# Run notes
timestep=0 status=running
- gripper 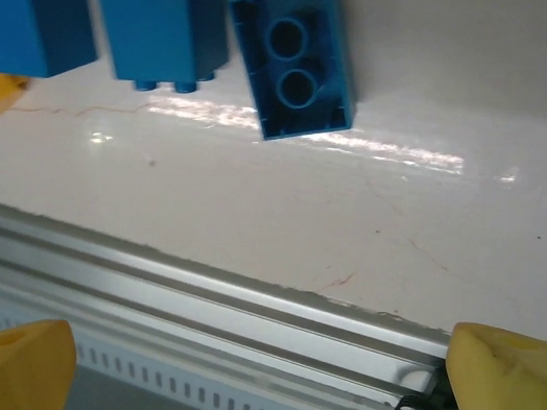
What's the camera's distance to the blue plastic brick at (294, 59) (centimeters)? ~13.5 centimeters.
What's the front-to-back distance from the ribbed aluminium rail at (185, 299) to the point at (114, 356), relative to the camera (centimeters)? ~5.3 centimeters.
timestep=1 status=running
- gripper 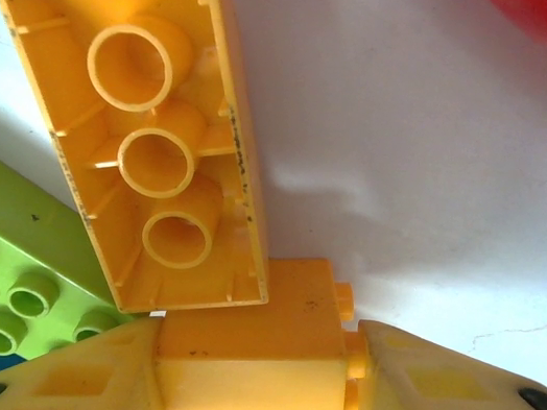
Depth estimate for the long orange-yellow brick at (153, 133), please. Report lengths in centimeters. ~6.7 centimeters.
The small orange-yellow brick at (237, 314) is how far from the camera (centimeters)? ~8.7 centimeters.
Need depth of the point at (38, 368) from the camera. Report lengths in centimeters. ~6.8 centimeters.
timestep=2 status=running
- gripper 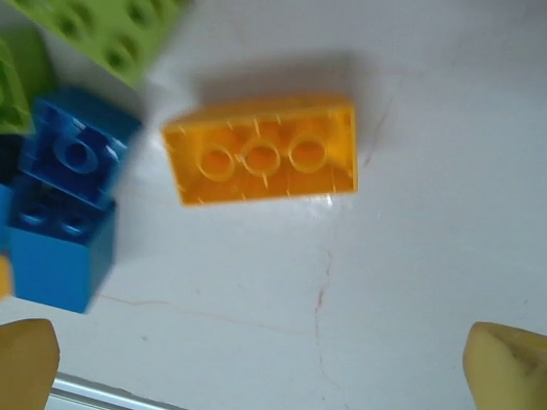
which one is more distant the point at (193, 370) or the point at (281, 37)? The point at (193, 370).
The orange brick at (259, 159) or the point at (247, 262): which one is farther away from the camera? The point at (247, 262).
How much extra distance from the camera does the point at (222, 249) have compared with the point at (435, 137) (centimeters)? ~3.4 centimeters.
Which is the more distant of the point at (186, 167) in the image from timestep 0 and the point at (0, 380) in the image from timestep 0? The point at (186, 167) in the image from timestep 0.
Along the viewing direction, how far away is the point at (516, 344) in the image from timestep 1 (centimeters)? ~12.1 centimeters.
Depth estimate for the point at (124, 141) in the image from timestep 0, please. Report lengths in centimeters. ~19.2 centimeters.
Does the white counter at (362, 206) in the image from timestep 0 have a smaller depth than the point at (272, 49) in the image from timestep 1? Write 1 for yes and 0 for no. 0
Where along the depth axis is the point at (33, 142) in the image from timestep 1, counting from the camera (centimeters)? ~9.0 centimeters.
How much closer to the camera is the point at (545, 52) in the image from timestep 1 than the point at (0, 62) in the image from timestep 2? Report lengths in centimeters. 4.8 centimeters.
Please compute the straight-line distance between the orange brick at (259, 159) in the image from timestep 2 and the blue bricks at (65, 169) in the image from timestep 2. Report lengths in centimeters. ~7.3 centimeters.
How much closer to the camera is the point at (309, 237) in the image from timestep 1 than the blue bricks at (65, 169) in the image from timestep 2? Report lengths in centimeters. 4.6 centimeters.
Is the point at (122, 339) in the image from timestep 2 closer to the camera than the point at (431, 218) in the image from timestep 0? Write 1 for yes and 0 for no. 0
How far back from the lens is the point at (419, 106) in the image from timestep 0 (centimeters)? ~14.8 centimeters.
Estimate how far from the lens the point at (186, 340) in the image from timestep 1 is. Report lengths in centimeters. ~8.2 centimeters.
